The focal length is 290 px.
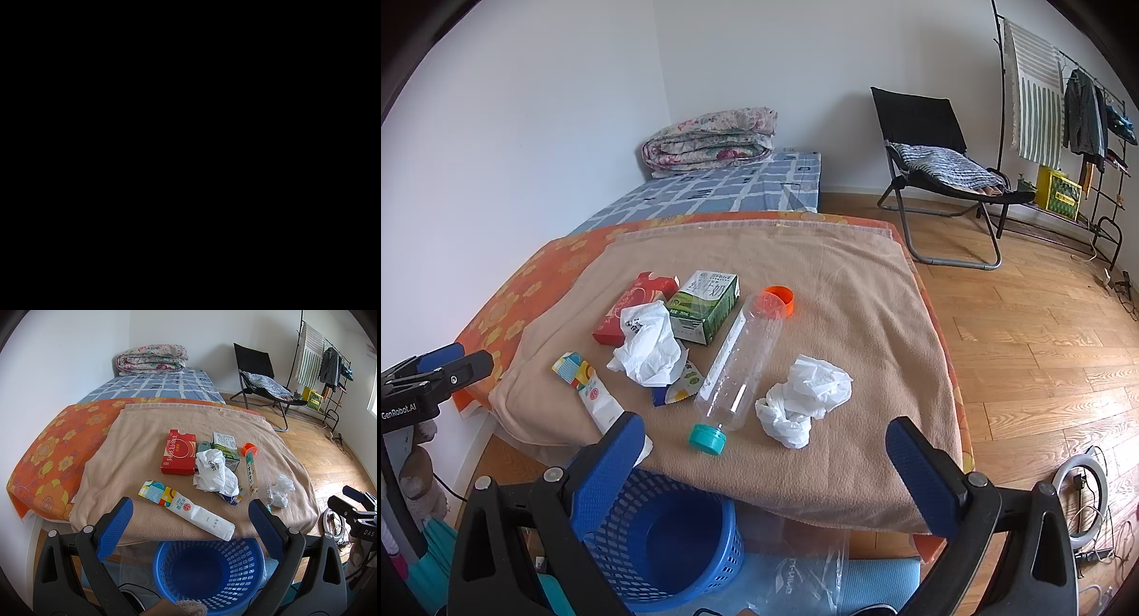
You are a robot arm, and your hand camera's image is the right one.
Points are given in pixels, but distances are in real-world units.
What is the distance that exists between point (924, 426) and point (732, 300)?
288 mm

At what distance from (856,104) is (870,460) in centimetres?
195.6

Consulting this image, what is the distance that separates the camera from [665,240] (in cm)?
60.2

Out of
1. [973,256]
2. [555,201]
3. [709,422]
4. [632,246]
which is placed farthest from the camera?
[973,256]

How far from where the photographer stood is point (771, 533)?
43.3 centimetres

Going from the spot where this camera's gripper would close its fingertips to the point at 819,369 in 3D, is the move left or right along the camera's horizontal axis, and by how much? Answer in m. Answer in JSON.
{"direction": "right", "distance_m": 0.053}

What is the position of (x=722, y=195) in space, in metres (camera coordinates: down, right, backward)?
(-0.479, -0.142, -0.960)

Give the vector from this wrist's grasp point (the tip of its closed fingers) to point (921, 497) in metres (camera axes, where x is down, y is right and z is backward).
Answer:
(0.019, 0.052, 0.055)

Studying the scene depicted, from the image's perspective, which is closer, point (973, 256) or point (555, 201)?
point (555, 201)

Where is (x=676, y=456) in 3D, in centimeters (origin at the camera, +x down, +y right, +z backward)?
(12.7, -8.6, -26.3)

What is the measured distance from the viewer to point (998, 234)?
122.0cm

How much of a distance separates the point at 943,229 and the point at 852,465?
1.56 metres

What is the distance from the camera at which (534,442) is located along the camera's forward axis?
32.7cm

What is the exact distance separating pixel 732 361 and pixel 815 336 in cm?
10.9

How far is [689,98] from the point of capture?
147.7cm

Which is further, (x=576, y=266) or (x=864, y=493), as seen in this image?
(x=576, y=266)

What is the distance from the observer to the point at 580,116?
2.843 ft

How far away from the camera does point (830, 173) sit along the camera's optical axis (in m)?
1.71

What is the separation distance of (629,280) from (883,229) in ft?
1.76

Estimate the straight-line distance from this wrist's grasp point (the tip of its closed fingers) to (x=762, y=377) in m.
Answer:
0.19

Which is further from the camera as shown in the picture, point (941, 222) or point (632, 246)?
point (941, 222)

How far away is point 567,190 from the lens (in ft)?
3.06

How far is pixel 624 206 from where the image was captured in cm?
107.0

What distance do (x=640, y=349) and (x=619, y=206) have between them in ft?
3.68

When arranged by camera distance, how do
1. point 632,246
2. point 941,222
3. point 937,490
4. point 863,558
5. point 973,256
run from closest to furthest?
point 937,490 < point 863,558 < point 632,246 < point 973,256 < point 941,222

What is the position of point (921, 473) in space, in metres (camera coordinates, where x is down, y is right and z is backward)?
(0.048, 0.053, -0.078)

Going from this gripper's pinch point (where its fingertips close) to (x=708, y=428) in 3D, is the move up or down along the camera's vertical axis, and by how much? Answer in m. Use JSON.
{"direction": "down", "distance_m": 0.051}
